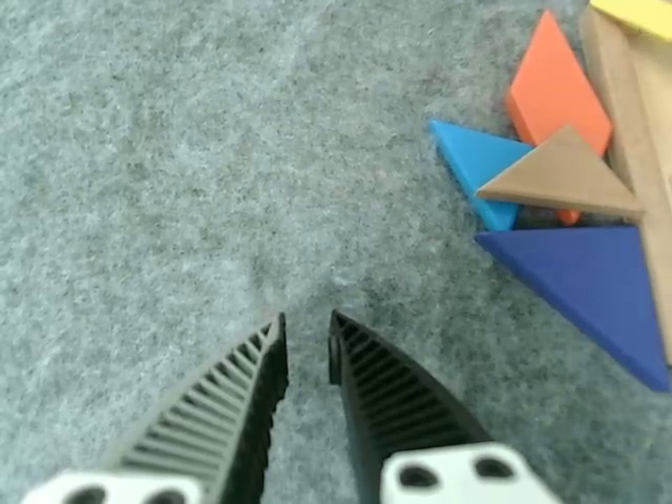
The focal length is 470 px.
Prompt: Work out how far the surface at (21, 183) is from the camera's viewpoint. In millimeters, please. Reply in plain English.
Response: 171 mm, roughly.

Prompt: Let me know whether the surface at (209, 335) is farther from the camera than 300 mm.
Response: no

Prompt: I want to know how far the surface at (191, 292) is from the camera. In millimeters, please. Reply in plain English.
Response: Maybe 154 mm.

